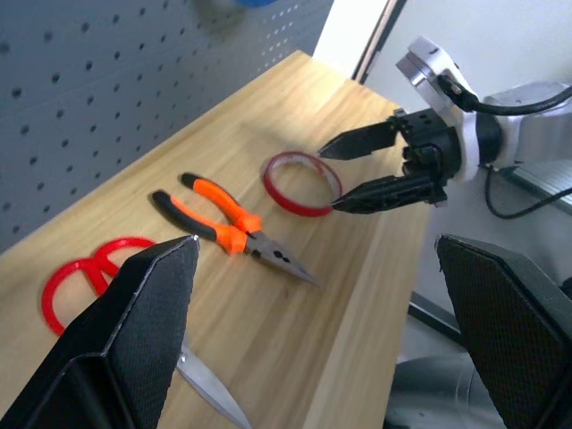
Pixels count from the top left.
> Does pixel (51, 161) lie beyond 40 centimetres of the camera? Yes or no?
No
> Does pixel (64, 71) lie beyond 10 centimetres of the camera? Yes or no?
Yes
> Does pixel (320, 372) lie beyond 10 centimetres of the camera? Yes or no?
Yes
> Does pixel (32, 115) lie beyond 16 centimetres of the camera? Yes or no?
Yes
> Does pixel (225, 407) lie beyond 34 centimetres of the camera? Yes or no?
No
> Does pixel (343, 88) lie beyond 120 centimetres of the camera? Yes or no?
No
